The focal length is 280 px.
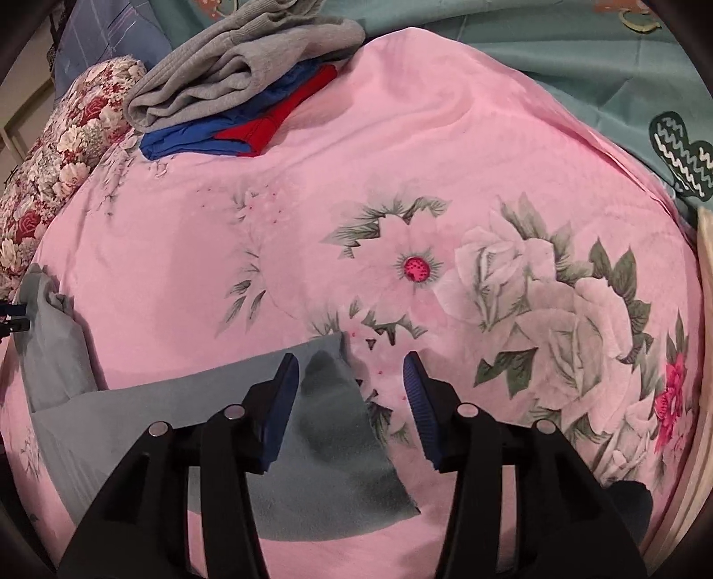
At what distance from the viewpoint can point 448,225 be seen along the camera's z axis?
0.529 feet

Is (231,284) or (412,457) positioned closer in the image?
(412,457)

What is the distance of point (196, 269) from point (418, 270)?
15.2cm

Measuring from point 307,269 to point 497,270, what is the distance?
0.373ft

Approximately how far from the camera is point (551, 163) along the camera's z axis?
16.8cm

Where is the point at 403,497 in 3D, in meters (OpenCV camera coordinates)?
(0.025, 0.102, 0.105)

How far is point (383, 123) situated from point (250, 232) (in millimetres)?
141

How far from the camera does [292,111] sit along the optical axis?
220 millimetres

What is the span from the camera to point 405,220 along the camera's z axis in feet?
0.55

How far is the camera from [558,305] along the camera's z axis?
5.18 inches

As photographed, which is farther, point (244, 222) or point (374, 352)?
point (244, 222)

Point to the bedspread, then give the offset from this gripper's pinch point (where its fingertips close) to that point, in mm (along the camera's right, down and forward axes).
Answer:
[401, 187], offset (32, -106, 47)

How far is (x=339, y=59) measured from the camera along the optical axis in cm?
23.3

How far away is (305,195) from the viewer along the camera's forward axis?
186 mm

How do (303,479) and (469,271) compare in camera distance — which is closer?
(303,479)

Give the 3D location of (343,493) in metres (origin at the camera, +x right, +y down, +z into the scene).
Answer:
(-0.005, 0.101, 0.109)

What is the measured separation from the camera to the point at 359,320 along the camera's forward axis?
0.480 ft

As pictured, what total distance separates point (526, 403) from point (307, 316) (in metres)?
0.13

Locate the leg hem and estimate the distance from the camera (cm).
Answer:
[330,401], 12.9 cm
